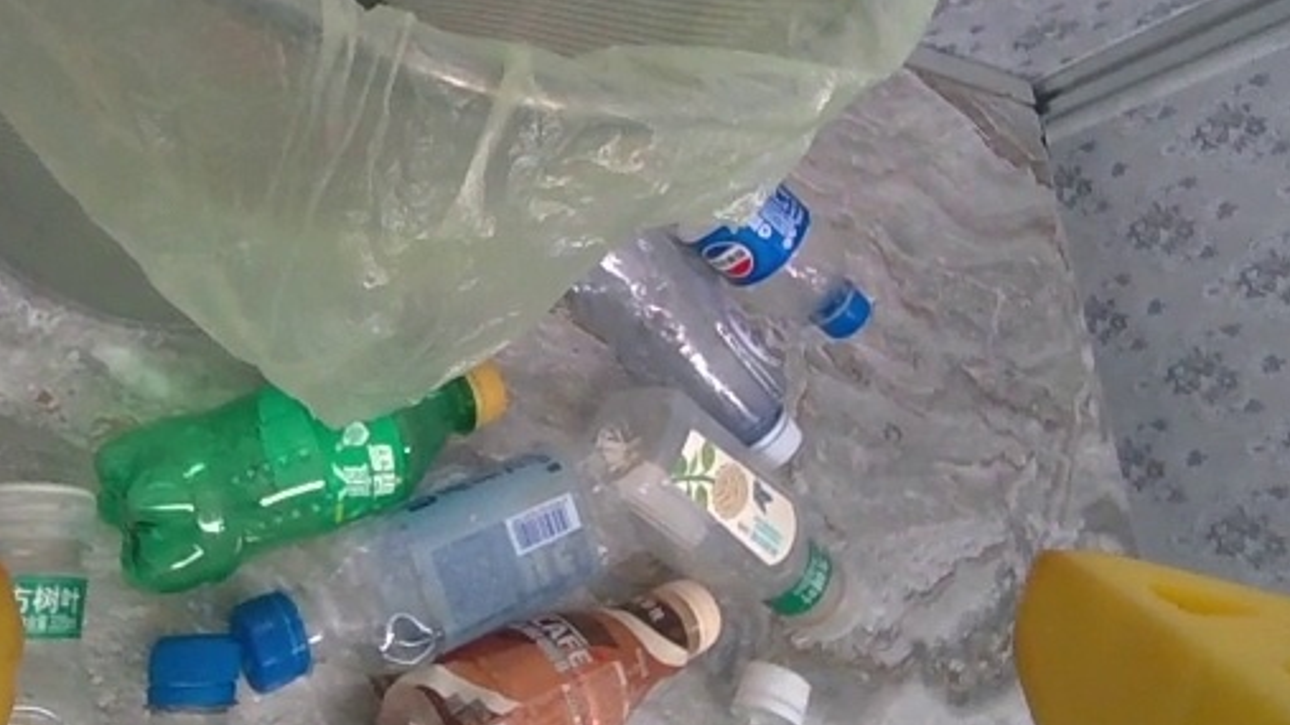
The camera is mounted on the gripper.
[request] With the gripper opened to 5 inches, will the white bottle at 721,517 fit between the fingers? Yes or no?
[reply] yes
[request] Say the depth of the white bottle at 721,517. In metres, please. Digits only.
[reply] 0.44
